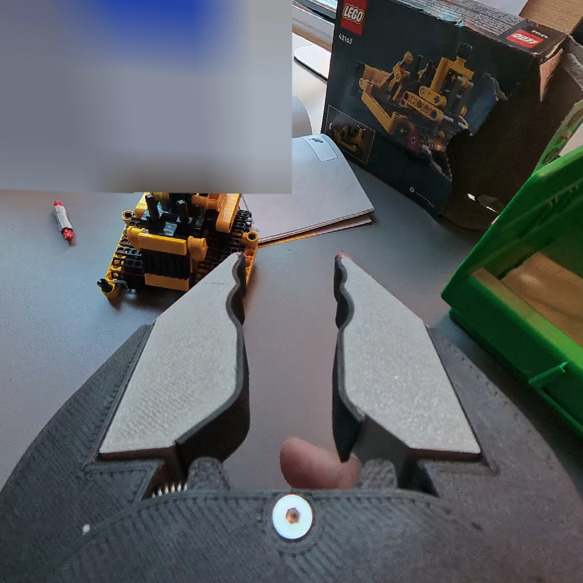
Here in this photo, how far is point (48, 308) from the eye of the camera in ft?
0.634

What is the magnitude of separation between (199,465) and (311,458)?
0.368 ft

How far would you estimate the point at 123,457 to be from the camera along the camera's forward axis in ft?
0.203

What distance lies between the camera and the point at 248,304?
0.690 ft

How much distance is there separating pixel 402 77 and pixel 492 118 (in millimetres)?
68

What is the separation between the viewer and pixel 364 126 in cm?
27.8

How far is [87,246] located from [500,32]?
0.281 m

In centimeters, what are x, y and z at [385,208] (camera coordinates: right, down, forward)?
(7.9, -7.0, 27.8)

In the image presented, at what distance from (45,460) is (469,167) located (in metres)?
0.273

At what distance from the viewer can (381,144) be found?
27.7 centimetres

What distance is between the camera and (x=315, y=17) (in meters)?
0.306

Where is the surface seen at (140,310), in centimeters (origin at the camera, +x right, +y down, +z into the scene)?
(-9.1, 1.1, 19.9)

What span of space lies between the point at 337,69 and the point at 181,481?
0.981 feet

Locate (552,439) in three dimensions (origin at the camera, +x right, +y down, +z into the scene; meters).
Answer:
(0.142, 0.080, 0.181)

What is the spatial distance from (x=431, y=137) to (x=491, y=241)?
114 millimetres

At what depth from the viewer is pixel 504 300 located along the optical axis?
16.6cm

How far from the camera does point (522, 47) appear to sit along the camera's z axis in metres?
0.177

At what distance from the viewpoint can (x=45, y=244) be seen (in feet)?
0.718
